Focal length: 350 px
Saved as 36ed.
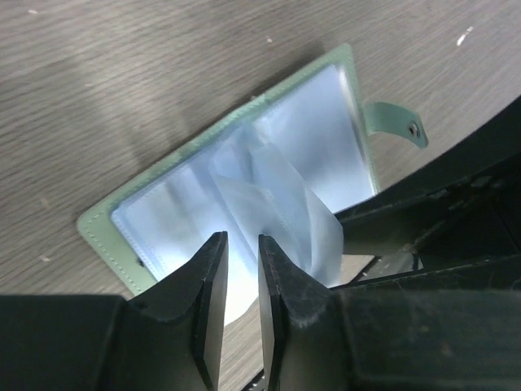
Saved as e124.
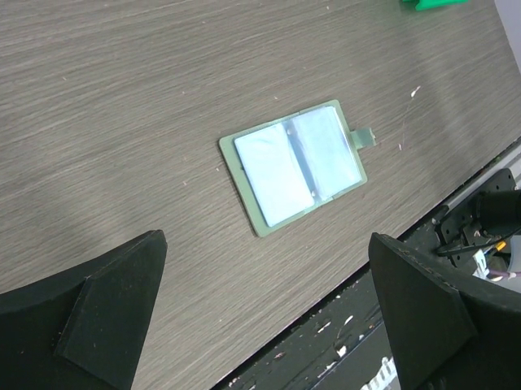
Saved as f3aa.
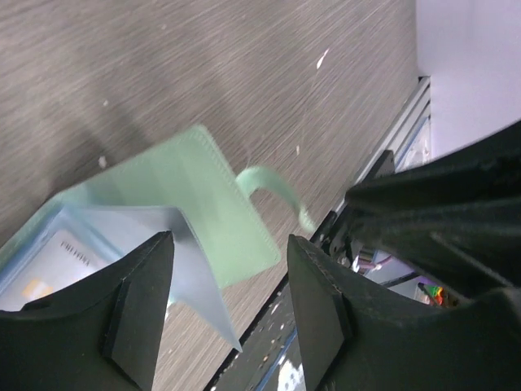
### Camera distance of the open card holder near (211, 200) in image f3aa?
Approximately 178 mm

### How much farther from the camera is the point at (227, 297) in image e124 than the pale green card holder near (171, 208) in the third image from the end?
171 mm

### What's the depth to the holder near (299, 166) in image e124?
Approximately 370 mm

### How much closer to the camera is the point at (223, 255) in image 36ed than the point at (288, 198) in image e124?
235 mm

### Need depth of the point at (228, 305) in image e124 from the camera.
Approximately 330 mm

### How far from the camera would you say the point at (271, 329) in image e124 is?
Approximately 346 mm

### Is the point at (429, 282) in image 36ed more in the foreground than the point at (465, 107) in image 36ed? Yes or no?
Yes

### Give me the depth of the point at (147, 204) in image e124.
Approximately 307 mm

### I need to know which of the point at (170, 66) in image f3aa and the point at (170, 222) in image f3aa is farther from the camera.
The point at (170, 66) in image f3aa

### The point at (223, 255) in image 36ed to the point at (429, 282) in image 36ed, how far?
Approximately 75 mm

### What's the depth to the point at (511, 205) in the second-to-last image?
Approximately 443 mm

